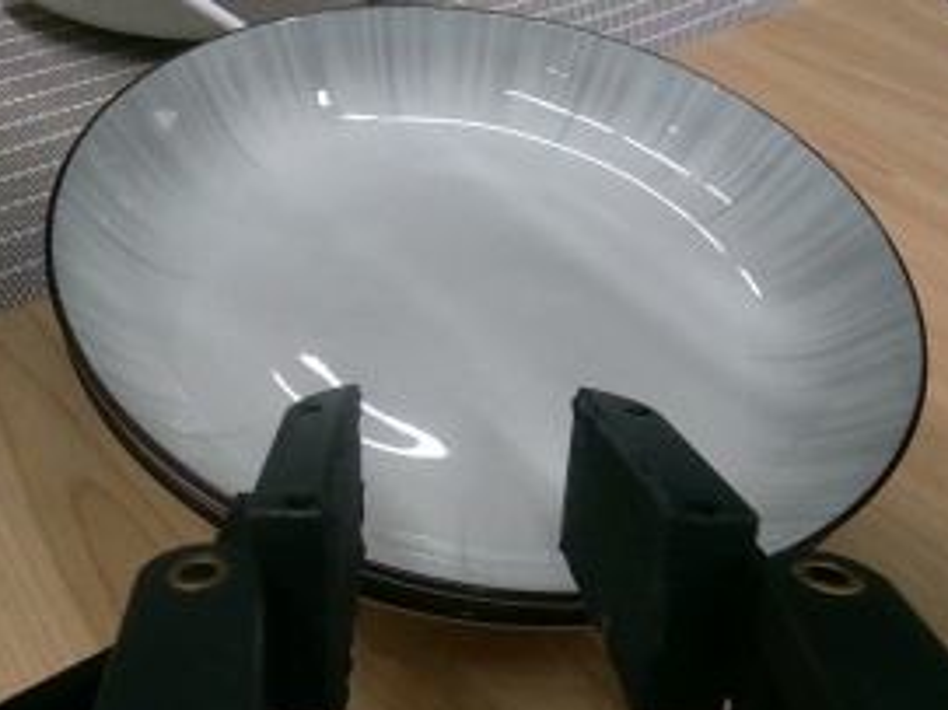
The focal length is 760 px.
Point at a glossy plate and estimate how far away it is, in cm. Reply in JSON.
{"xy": [439, 204], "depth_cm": 20.7}
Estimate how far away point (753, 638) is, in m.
0.071
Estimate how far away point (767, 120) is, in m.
0.194
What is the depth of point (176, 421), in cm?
13.6
